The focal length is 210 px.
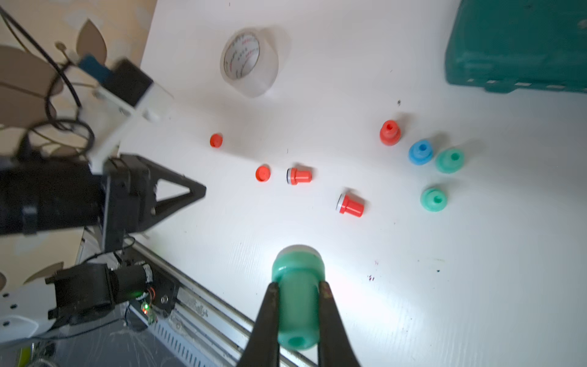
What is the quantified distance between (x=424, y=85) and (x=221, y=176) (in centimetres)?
36.7

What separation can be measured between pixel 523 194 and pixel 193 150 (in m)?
0.535

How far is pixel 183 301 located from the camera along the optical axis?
1.340 feet

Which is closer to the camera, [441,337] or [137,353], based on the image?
[441,337]

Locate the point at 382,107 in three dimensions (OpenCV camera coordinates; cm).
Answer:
(12.3, -9.8, 30.1)

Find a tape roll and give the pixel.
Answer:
(249,62)

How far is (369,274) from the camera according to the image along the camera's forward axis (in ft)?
0.920

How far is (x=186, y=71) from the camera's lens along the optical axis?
1.640ft

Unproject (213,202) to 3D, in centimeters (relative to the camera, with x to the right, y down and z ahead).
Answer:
(-17.0, 4.1, 41.0)

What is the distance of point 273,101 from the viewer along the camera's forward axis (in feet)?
1.254

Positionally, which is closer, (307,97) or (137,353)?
(307,97)

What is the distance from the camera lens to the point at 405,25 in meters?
0.302

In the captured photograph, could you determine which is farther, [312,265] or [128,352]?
[128,352]

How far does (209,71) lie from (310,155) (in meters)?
0.318

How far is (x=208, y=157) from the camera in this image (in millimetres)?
431

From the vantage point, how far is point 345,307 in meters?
0.288

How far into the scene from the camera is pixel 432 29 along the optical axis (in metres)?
0.287

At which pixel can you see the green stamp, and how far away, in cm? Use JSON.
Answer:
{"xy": [298, 273], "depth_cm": 9.0}

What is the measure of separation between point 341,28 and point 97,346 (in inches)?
33.15
